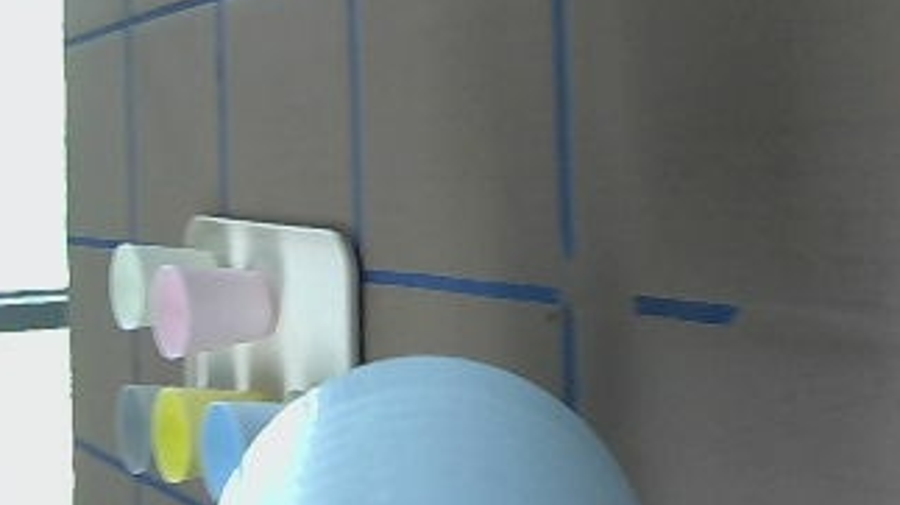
Q: What does the cup at 202,308 measure lengthwise, in centimeters?
A: 10.4 cm.
Q: How far should the jaws open to grab the cup at 202,308, in centimeters?
A: Looks like 6.5 cm.
